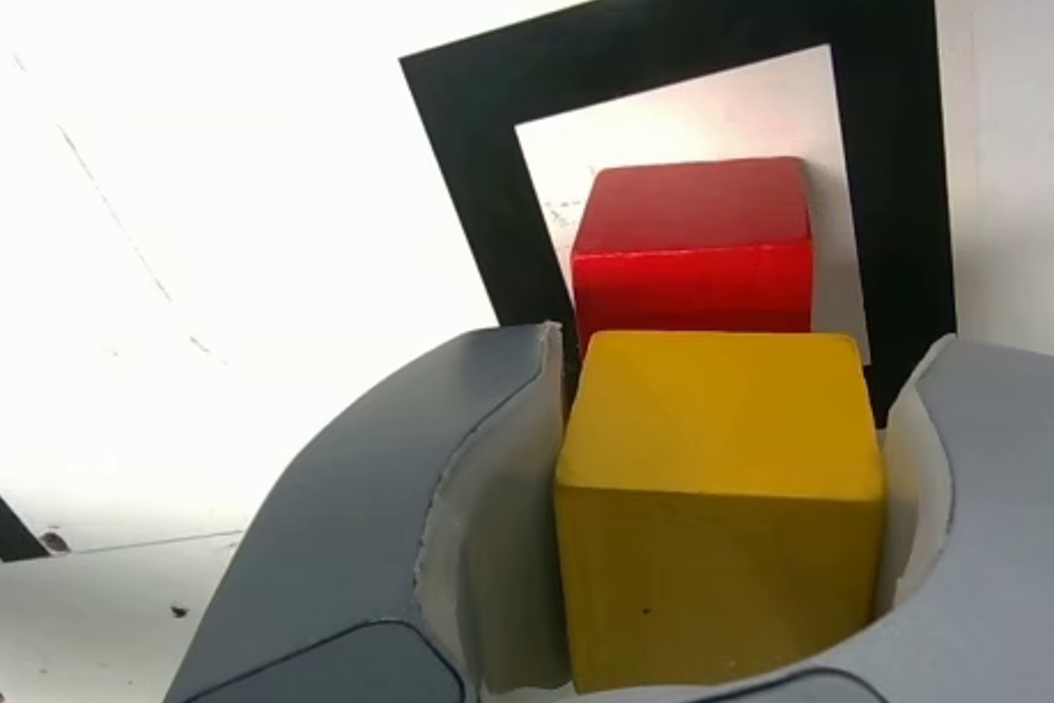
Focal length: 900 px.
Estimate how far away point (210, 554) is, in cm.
26.8
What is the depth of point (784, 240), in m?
0.14
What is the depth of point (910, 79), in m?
0.16
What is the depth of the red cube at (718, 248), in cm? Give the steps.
Actual span ≈ 3.9 cm
Edge pixels: (569, 261), (812, 241)
Span in pixels = sqrt((812 - 569)^2 + (261 - 241)^2) = 244 px
Distance from the camera = focal length * actual span / span in pixels = 900 * 3.9 / 244 = 14.4 cm
